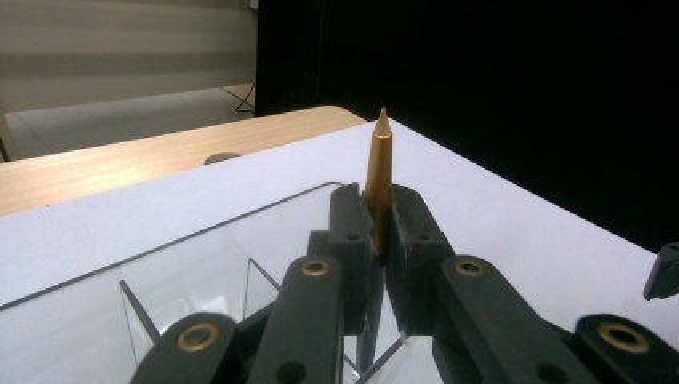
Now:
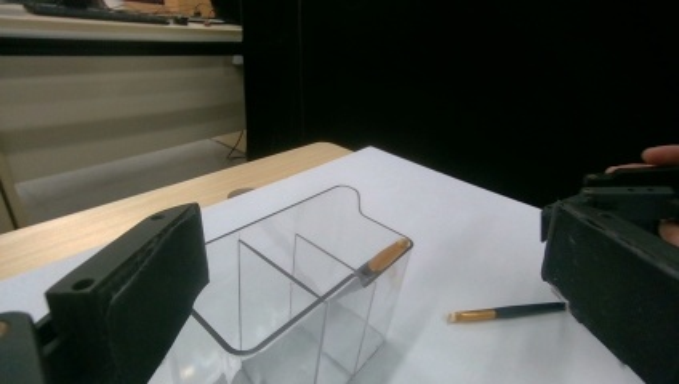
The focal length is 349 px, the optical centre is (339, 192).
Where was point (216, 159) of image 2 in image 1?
[225, 110]
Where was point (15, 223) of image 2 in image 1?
[5, 155]
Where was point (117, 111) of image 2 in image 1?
[119, 46]
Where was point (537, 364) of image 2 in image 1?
out of view
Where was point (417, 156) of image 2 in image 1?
[436, 132]
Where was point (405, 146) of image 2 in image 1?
[425, 120]
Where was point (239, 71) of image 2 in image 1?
[254, 16]
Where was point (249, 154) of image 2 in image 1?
[256, 109]
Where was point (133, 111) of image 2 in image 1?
[137, 48]
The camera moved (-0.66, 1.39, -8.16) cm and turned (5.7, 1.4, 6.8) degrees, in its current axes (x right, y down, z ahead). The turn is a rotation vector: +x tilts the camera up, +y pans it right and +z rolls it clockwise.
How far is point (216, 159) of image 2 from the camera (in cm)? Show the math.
Match in image 1: (225, 110)
Lens distortion: small
With the camera's turn undone = (225, 110) rotated by (-5.7, -1.4, -6.8) degrees = (211, 160)
Shift in x = 211 − 216 = -5 px, too small to triangulate
Depth by eye ≈ 209.5 cm
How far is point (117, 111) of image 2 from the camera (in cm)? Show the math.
Match in image 1: (119, 46)
Lens distortion: small
With the camera's turn undone = (119, 46) rotated by (-5.7, -1.4, -6.8) degrees = (101, 110)
Shift in x = 101 − 117 = -16 px
Pixels from centre = 101 − 339 = -238 px
Depth = (focal length × move right − pixels from centre × move ahead) ÷ shift = (349 × (-0.66) − (-238) × (-8.16)) ÷ (-16) = (-230.34 − 1942.08) ÷ (-16) = -2172.42 ÷ (-16) = 135.8 cm
